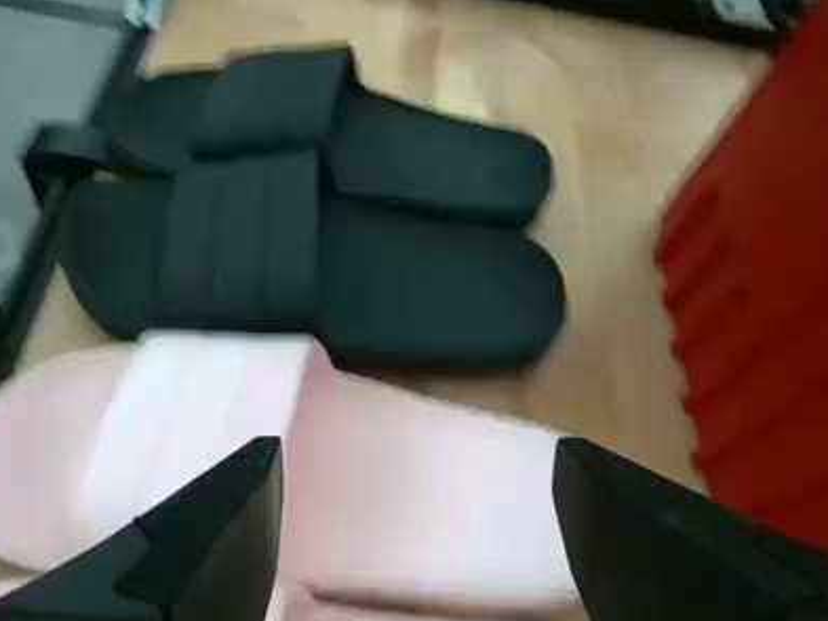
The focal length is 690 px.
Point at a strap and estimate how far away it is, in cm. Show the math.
Position in the image: (243, 219)
Endpoints: (165, 241), (317, 241)
Size in pixels = 317 - 165 = 152 px
Physical size ≈ 6.6 cm
Depth = focal length * physical size / size in pixels = 690 * 6.6 / 152 = 30.0 cm
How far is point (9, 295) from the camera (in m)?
0.327
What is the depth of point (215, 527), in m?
0.073
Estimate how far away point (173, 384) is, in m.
0.258
